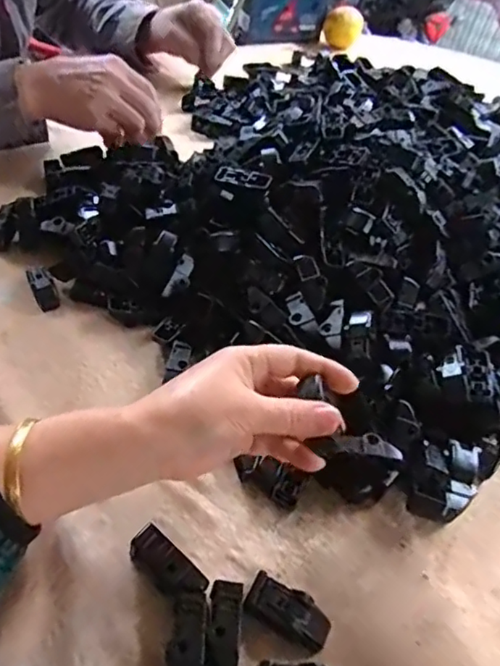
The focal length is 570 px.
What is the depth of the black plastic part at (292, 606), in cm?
32.7
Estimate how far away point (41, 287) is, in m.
0.47
